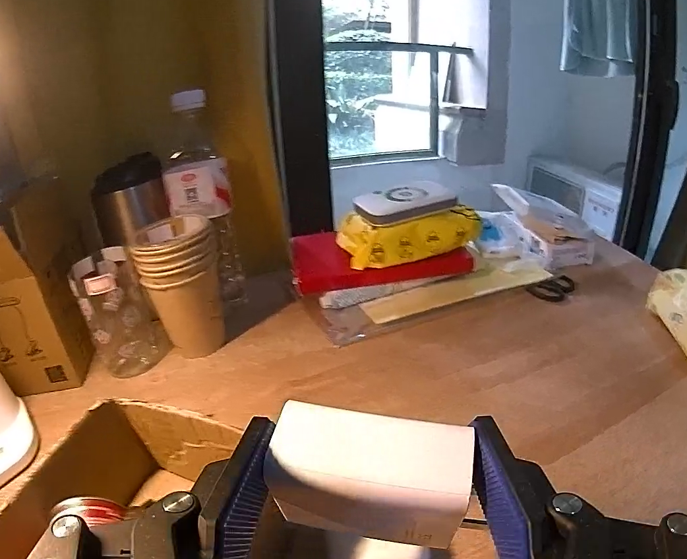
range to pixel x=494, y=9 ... 170.3 cm
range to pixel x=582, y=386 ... 26.8 cm
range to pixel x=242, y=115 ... 36.2 cm
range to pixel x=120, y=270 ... 29.6 cm
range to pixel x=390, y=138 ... 229.4 cm
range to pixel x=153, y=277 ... 29.9 cm
